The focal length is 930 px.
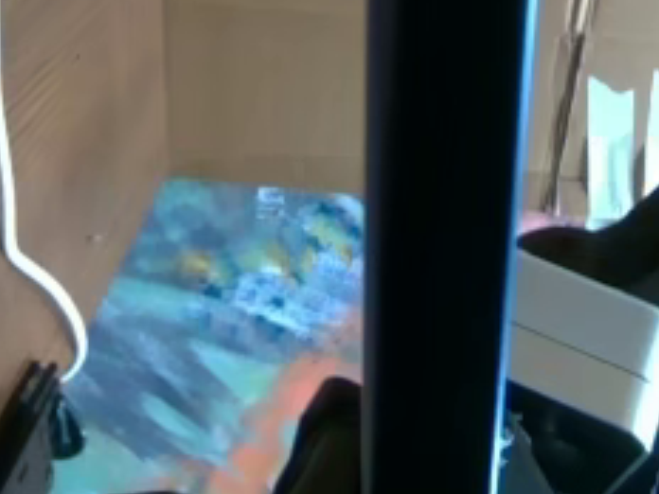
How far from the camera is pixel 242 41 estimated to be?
974 millimetres

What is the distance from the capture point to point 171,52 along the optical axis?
38.90 inches

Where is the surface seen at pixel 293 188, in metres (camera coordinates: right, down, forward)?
(-0.039, -0.069, 1.069)

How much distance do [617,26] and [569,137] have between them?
13.5 centimetres

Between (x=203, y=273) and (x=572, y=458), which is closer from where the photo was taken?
(x=572, y=458)

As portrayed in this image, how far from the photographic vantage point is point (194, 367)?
1236mm

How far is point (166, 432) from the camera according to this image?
1.29m

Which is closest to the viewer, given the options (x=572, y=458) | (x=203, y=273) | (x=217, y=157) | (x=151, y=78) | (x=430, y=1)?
(x=430, y=1)

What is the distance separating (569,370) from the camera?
0.496 feet

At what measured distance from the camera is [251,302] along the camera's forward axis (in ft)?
3.85

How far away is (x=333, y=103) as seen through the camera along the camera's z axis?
100.5 cm

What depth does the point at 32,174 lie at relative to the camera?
2.170 feet

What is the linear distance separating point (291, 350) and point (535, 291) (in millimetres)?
1056

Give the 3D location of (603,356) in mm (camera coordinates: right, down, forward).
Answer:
(45, 18, 151)

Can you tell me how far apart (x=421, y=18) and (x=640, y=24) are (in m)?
0.95

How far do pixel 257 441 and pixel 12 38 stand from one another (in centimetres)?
79.8

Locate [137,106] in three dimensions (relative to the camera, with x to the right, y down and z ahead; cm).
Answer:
(-18.6, -13.9, 90.6)

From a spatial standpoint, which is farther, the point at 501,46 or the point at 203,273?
the point at 203,273

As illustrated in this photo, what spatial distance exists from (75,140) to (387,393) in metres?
0.71

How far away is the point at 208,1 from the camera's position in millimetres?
953

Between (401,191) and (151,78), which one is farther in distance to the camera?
(151,78)

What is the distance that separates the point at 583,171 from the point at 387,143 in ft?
3.31

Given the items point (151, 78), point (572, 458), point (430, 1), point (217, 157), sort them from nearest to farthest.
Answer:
point (430, 1)
point (572, 458)
point (151, 78)
point (217, 157)
